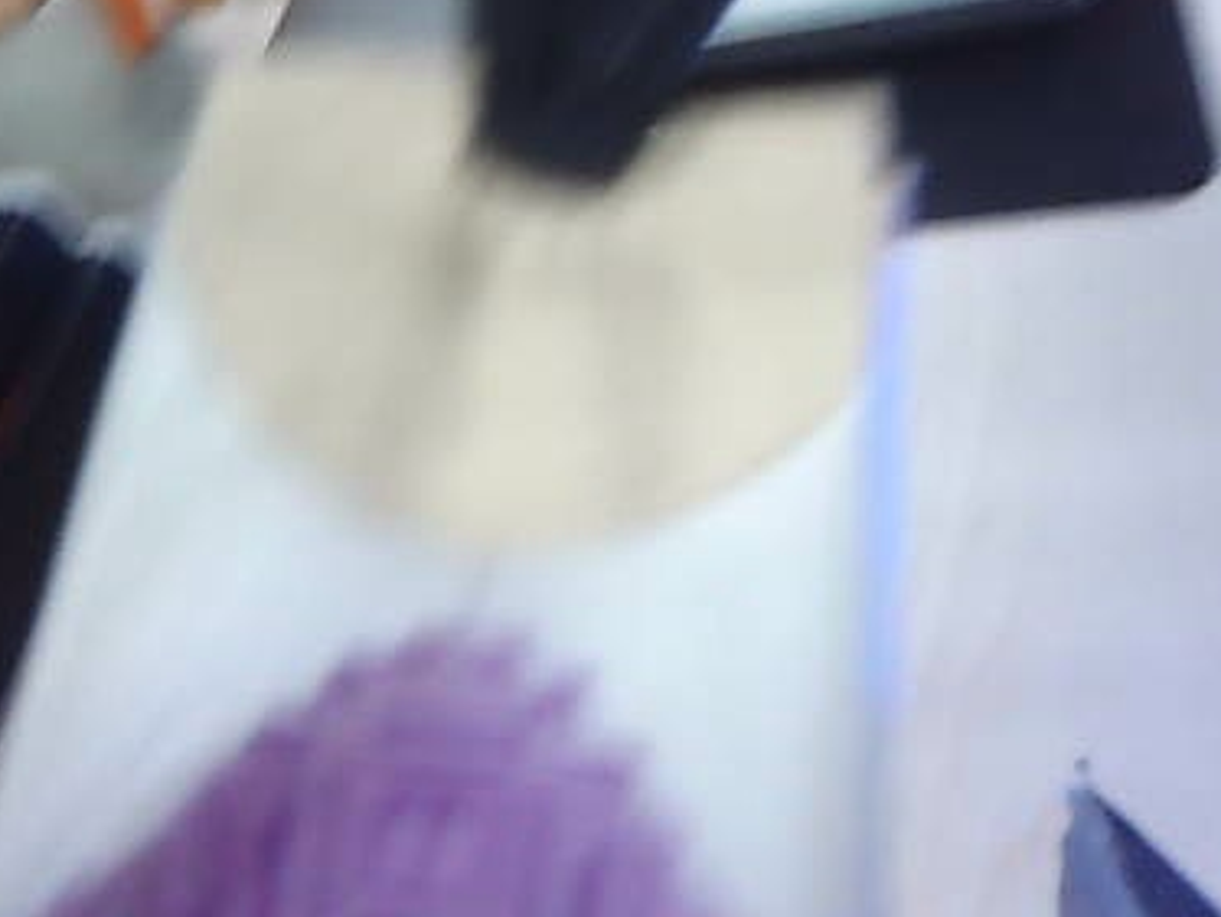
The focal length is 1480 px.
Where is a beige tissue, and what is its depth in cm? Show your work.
Pixel: (543, 324)
Endpoints: (168, 281), (865, 332)
Size in the image = sqrt((865 - 168)**2 + (332 - 281)**2) = 699 px
Physical size ~ 4.4 cm
Distance from the camera = focal length * physical size / size in the image = 1480 * 4.4 / 699 = 9.3 cm
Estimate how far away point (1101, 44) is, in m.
0.371
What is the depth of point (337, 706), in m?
0.080
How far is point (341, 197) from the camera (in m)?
0.095
